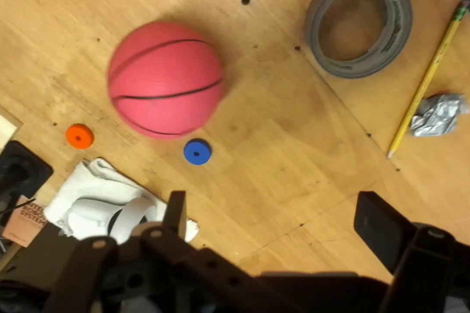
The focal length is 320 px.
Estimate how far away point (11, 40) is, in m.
0.397
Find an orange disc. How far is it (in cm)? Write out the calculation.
Pixel: (79, 136)
Opposite edges: (69, 126), (89, 146)
Size in pixels = √((89 - 69)² + (146 - 126)²) = 28 px
True size ≈ 3.8 cm
Depth = focal length · true size / size in pixels = 320 · 3.8 / 28 = 43.4 cm
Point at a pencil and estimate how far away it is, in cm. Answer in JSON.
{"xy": [424, 85], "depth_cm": 34.9}
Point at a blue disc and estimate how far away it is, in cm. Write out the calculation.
Pixel: (197, 151)
Opposite edges: (184, 145), (209, 157)
Size in pixels = √((209 - 184)² + (157 - 145)²) = 28 px
True size ≈ 3.8 cm
Depth = focal length · true size / size in pixels = 320 · 3.8 / 28 = 43.4 cm
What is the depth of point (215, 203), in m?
0.485
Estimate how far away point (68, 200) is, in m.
0.510
